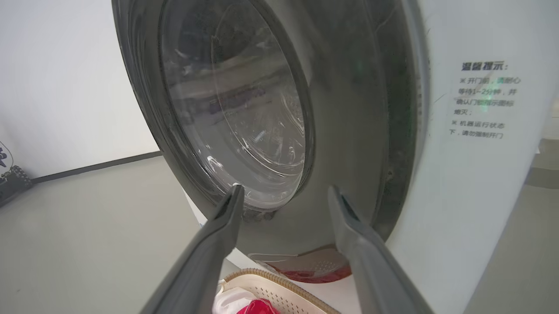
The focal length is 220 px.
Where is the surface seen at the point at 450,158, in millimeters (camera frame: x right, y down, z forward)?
(125, -13, 154)

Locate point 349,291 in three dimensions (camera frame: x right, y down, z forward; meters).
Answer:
(0.105, 0.175, 0.321)

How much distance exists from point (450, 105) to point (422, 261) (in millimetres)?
155

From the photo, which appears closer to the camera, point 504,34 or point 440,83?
point 504,34

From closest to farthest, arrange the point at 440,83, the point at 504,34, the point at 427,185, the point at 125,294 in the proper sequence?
the point at 504,34, the point at 440,83, the point at 427,185, the point at 125,294

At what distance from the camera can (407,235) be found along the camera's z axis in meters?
0.21

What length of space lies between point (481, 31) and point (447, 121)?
5.4 cm

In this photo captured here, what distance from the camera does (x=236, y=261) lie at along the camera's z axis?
1.987ft

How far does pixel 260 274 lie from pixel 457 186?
15.95 inches

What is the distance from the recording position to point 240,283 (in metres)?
0.47

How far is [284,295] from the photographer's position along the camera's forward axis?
440 millimetres

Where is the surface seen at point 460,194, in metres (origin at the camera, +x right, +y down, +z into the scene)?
(0.139, 0.014, 0.161)

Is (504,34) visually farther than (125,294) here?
No

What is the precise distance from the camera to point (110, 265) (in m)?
0.74

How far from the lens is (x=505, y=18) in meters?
0.10

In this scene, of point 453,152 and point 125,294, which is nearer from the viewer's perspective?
point 453,152

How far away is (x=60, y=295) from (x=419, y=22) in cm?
110.3

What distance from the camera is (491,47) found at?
0.374ft

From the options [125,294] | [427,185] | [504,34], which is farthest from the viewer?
[125,294]

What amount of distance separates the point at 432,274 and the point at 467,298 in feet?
0.12

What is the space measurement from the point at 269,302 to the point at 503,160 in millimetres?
462

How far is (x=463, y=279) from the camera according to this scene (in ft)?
0.63

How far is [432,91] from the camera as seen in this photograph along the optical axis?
142 millimetres
